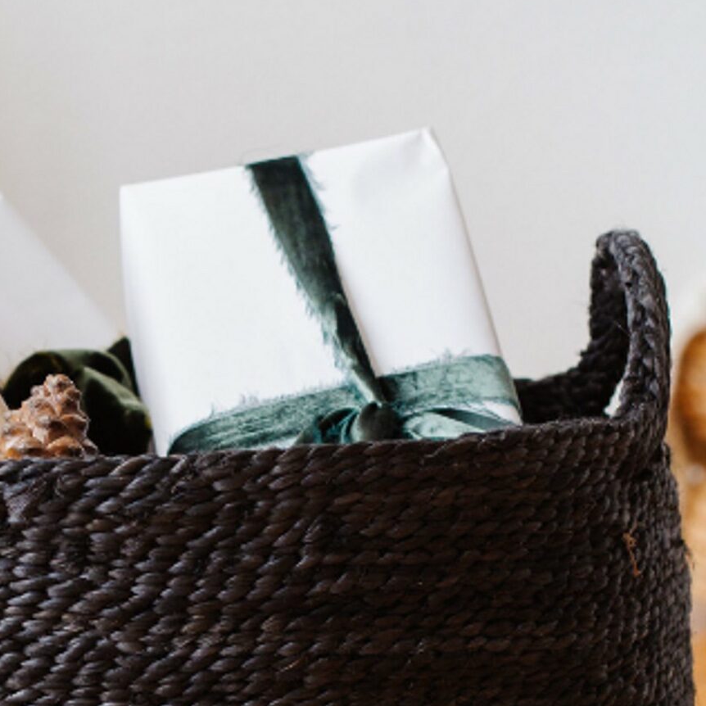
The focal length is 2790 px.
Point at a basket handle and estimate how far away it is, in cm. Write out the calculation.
Location: (617, 349)
Edges: (603, 414), (640, 237)
Apparent span = sqrt((640 - 603)^2 + (414 - 237)^2) = 181 px
True span: about 6.5 cm
Depth = focal length * true span / apparent span = 2790 * 6.5 / 181 = 100.2 cm
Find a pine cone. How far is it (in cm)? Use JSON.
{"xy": [46, 424], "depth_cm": 96.5}
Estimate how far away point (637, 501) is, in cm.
95.0
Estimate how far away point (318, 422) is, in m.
0.99
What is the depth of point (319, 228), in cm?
102.1
